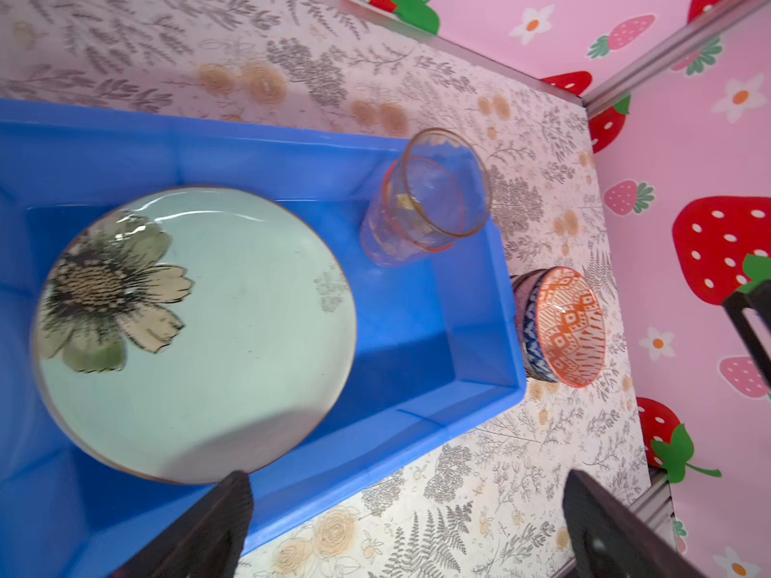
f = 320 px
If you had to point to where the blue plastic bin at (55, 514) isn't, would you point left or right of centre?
right
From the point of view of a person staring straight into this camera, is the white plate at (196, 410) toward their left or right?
right
